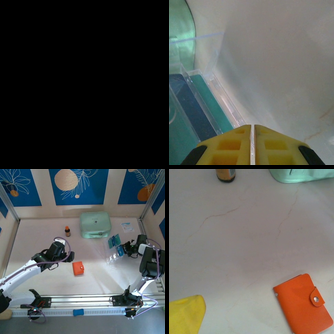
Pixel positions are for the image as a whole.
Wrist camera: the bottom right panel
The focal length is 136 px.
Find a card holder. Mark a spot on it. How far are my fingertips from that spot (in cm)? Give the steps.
Where the fingertips would meet: at (272, 301), depth ≈ 9.4 cm
Card holder: at (303, 304), depth ≈ 24.8 cm
Ahead = object depth − fingertip depth = 24.8 − 9.4 = 15.4 cm
Right of the fingertips ≈ 6.0 cm
Down from the fingertips ≈ 6.4 cm
Straight-line distance = √(ahead² + right² + down²) = √(15.4² + 6.0² + 6.4²) = 17.7 cm
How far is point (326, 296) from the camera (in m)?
0.275
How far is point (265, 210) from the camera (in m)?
0.310
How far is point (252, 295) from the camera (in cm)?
25.3
